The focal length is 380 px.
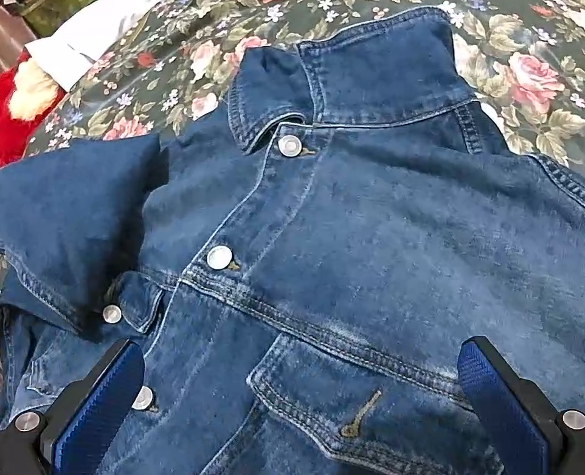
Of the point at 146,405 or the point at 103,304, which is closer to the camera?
the point at 146,405

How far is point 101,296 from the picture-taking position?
0.275 meters

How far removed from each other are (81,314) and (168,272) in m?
0.084

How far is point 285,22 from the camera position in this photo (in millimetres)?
332

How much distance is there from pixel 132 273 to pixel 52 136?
0.267 metres

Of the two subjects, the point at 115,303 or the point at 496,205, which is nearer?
the point at 496,205

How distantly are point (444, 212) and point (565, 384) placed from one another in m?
0.114

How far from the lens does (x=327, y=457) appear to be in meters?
0.148

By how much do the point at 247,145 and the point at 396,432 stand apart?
0.226 m

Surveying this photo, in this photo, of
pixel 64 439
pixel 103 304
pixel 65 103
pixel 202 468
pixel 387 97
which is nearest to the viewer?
pixel 64 439

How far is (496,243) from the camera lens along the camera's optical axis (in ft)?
0.575

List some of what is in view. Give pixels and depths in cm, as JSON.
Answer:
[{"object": "red plush toy", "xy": [5, 112], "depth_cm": 48.9}, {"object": "blue denim jacket", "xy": [388, 258], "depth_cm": 19.8}, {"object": "white cloth", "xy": [114, 9], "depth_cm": 54.8}]

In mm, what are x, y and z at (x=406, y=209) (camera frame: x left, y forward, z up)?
(-66, 209, 16)

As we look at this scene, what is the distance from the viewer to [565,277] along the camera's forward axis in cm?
14.8

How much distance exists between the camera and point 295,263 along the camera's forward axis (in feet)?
0.713

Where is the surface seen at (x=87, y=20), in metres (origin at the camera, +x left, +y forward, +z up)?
(0.391, 0.543, 0.406)

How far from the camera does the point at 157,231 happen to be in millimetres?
285

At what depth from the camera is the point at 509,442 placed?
0.234ft
